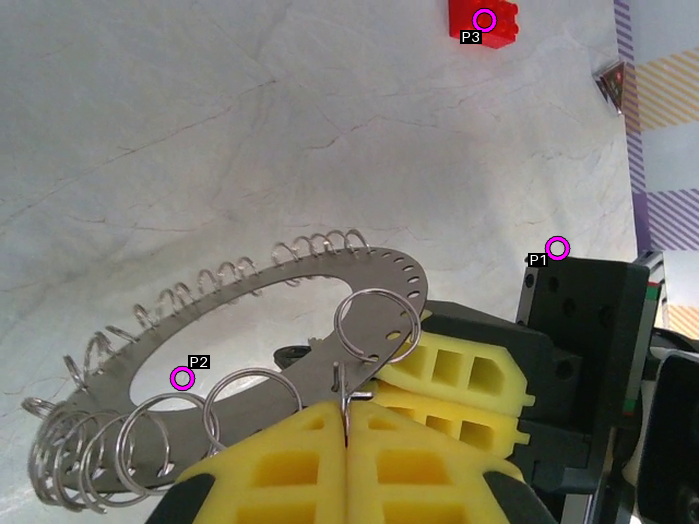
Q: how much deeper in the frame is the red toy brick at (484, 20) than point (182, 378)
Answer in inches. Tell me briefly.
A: By about 4.0 inches.
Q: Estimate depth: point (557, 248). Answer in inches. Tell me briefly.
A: It's 18.1 inches away.
